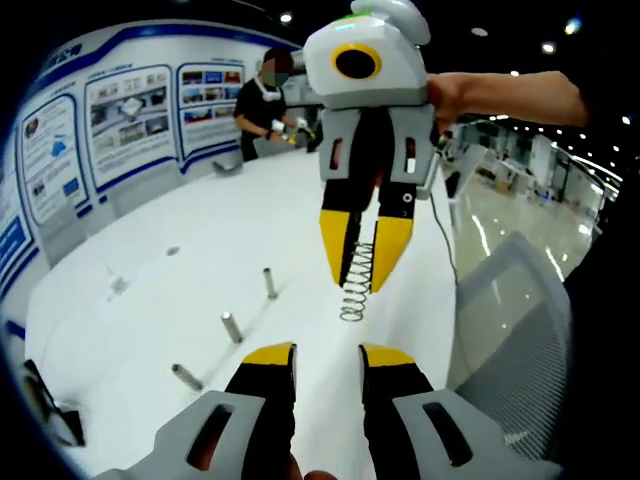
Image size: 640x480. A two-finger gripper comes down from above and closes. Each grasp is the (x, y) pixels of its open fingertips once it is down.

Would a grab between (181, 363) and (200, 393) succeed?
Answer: Yes

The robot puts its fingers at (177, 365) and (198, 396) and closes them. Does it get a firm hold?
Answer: Yes

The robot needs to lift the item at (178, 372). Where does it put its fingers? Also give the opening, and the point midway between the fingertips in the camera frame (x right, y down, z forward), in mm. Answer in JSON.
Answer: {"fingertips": [[180, 389], [196, 368]], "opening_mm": 36, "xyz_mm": [-156, 155, 171]}

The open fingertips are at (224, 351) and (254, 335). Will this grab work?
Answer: No

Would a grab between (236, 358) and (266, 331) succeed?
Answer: No

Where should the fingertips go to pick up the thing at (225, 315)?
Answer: [[218, 336], [247, 323]]

